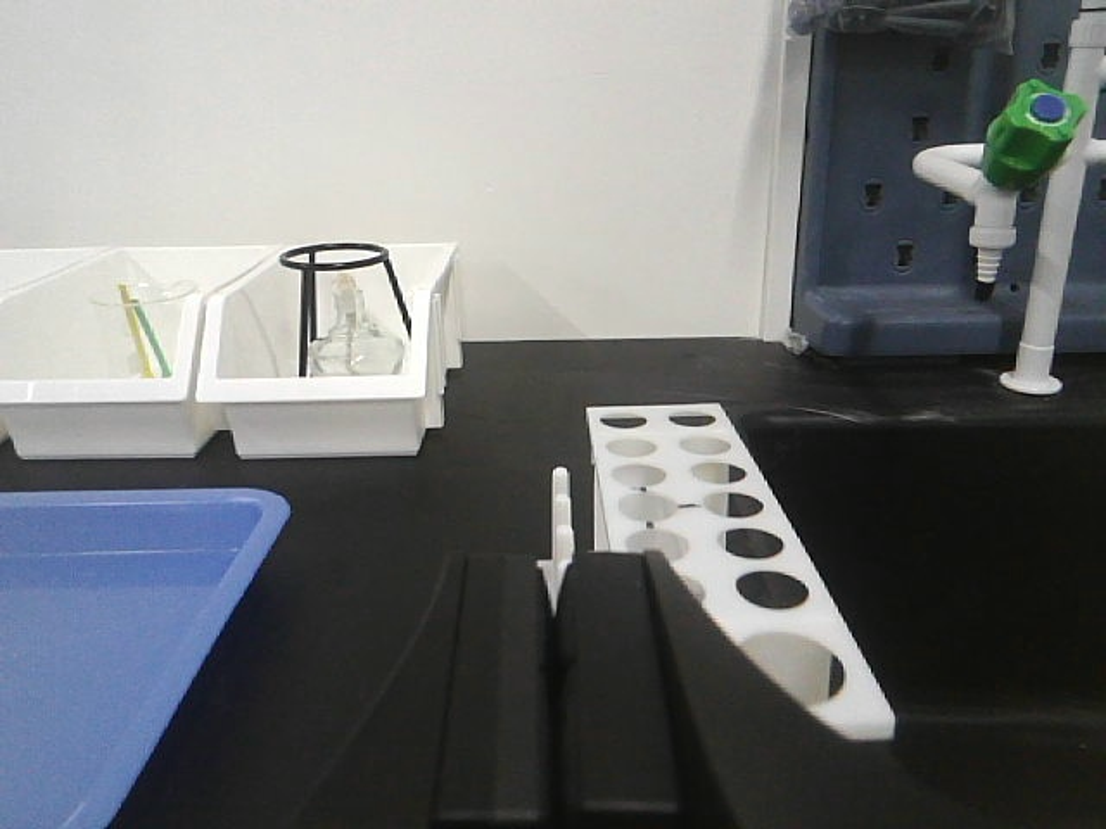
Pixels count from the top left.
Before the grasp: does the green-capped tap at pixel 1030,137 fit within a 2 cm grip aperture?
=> no
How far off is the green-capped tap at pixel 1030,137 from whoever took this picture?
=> around 44.6 cm
